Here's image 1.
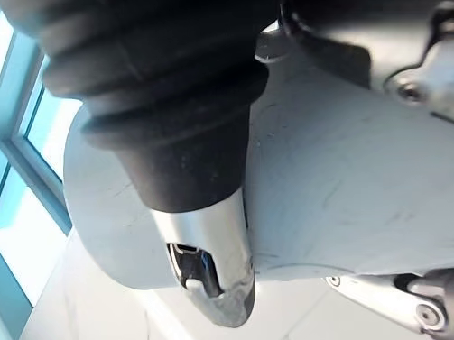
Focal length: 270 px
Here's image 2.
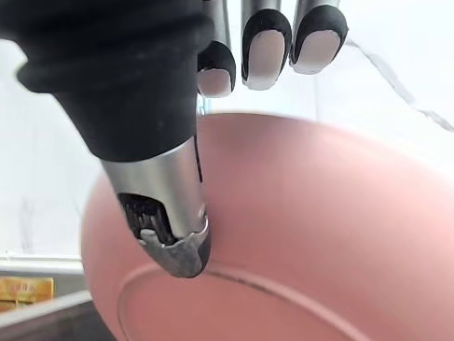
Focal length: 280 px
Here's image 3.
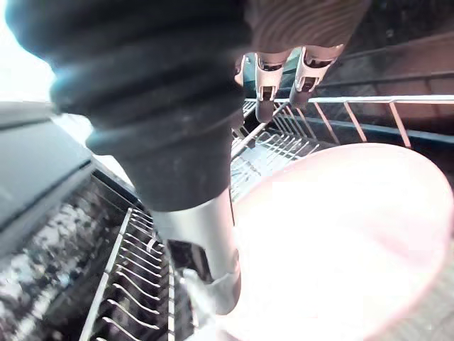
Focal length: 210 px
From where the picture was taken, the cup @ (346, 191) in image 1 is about 2.8 inches away.
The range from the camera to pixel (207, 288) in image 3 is 2.8 inches.
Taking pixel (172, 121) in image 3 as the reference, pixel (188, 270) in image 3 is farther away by 0.8 inches.
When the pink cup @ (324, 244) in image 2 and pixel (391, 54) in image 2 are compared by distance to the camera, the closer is the pink cup @ (324, 244) in image 2.
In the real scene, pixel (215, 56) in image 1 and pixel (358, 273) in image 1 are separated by 2.7 inches, point to point.
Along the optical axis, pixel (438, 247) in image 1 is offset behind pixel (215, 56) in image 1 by 0.8 inches.
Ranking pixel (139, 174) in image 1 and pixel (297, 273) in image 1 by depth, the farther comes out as pixel (297, 273) in image 1.
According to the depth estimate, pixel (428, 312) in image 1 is 3.4 inches from the camera.
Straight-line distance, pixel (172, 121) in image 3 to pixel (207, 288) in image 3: 2.2 inches.
